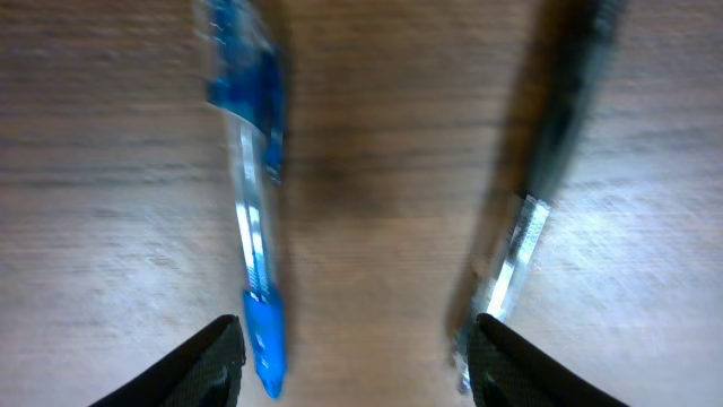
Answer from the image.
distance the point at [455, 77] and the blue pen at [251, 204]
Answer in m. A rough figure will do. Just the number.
0.06
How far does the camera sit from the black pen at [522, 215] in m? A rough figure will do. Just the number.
0.11
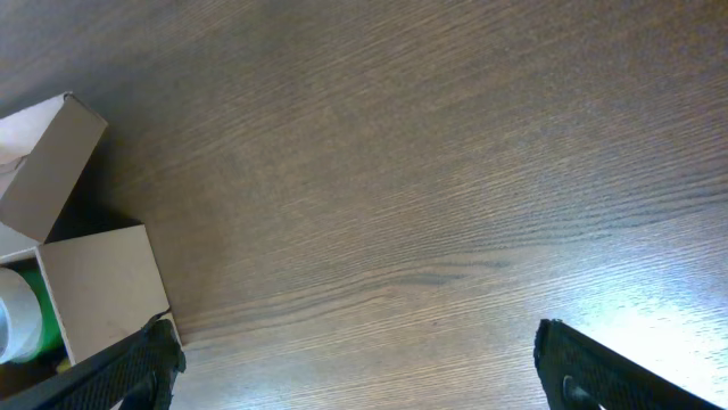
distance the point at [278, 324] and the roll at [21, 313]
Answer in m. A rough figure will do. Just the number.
0.23
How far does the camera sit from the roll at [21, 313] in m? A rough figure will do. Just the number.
0.33
